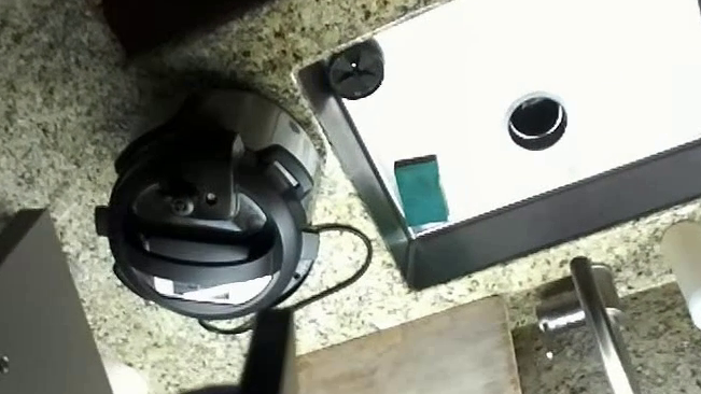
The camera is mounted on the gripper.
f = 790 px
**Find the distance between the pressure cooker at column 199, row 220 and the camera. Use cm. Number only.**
86.4

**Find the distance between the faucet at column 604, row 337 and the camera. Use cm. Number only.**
81.9

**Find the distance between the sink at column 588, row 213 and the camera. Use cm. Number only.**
118.7

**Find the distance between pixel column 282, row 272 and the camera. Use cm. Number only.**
91.0

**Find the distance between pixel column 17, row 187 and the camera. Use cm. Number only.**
117.1

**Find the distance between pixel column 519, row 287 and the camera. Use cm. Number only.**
119.3

